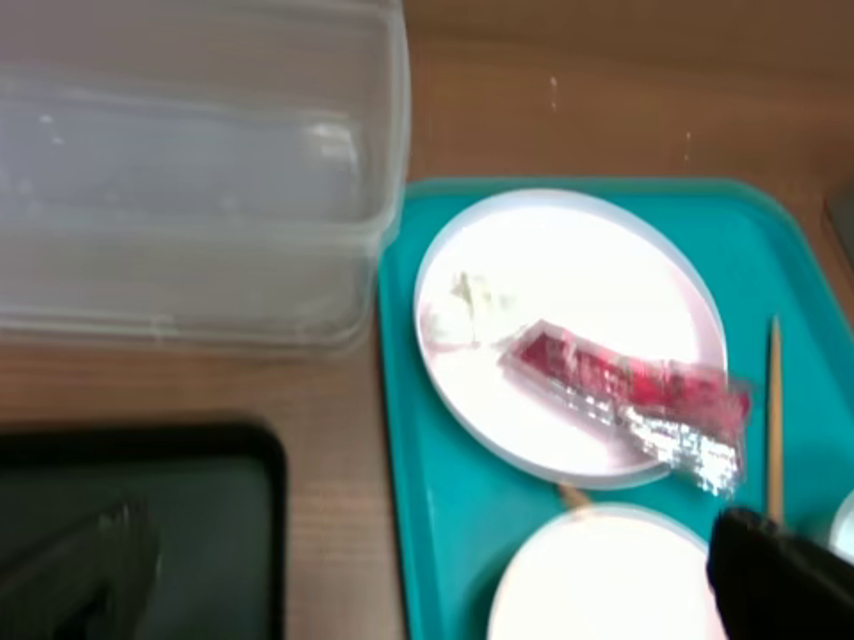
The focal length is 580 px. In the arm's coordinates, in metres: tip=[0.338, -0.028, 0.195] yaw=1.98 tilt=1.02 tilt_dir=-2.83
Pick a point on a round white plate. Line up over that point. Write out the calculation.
Round white plate: pixel (589, 267)
Spot straight below the gripper: (366, 621)
Error right in the picture ~ 0.129 m
Error up in the picture ~ 0.206 m
Picture right, in the arm's axes = (cos(yaw), sin(yaw)) = (cos(1.98), sin(1.98)) = (-0.398, 0.917)
Picture up, in the arm's axes = (-sin(yaw), cos(yaw)) = (-0.917, -0.398)
Move = error right * picture right + error up * picture up = 0.129 * (-0.398, 0.917) + 0.206 * (-0.917, -0.398) = (-0.240, 0.036) m
New position = tip + move = (0.338, -0.028) + (-0.240, 0.036) = (0.098, 0.008) m
Length of the move = sqrt((-0.240)**2 + 0.036**2) = 0.243 m
Lined up before moving (within 0.02 m)? 0.243 >= 0.02, so no
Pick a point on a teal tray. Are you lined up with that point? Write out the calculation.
Teal tray: pixel (472, 505)
Spot straight below the gripper: (366, 621)
Error right in the picture ~ 0.050 m
Error up in the picture ~ 0.053 m
Picture right, in the arm's axes = (cos(yaw), sin(yaw)) = (cos(1.98), sin(1.98)) = (-0.398, 0.917)
Picture up, in the arm's axes = (-sin(yaw), cos(yaw)) = (-0.917, -0.398)
Move = error right * picture right + error up * picture up = 0.050 * (-0.398, 0.917) + 0.053 * (-0.917, -0.398) = (-0.069, 0.025) m
New position = tip + move = (0.338, -0.028) + (-0.069, 0.025) = (0.269, -0.003) m
Length of the move = sqrt((-0.069)**2 + 0.025**2) = 0.073 m
Lined up (within 0.02 m)? 0.073 >= 0.02, so no
